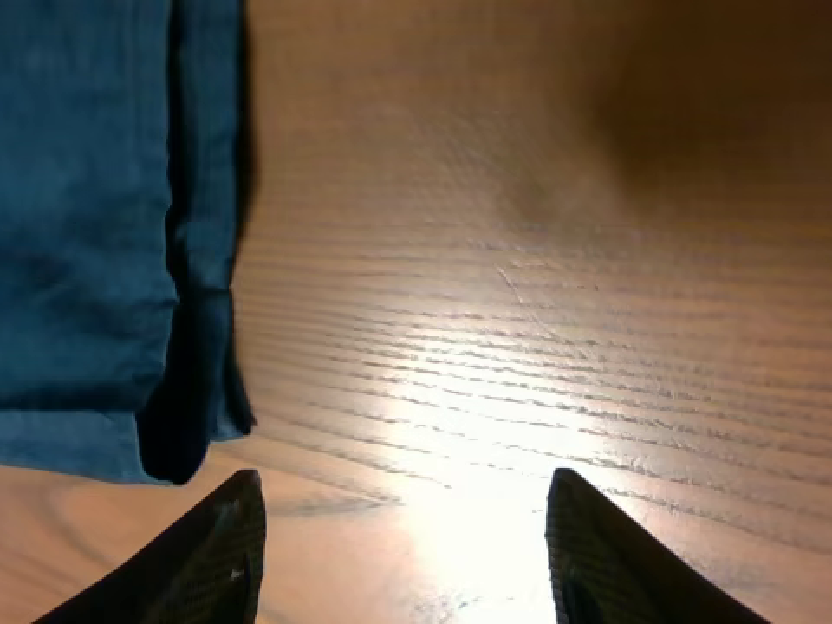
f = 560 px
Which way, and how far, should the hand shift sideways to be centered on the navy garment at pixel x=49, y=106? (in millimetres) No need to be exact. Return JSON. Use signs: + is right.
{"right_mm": -127}
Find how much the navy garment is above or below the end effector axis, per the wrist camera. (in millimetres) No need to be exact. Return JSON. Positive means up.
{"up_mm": 54}
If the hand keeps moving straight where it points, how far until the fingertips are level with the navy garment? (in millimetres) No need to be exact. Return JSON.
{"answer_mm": 138}
